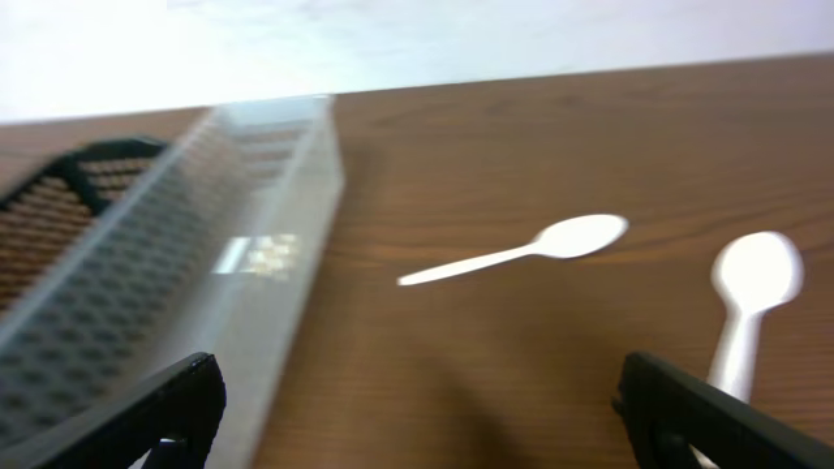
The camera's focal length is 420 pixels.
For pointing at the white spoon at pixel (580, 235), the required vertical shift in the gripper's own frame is down.
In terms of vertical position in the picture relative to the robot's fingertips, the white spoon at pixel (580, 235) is further up.
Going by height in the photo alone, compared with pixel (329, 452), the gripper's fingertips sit higher.
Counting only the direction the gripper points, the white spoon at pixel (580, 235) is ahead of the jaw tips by 0.23 metres.
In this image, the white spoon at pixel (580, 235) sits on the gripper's right.
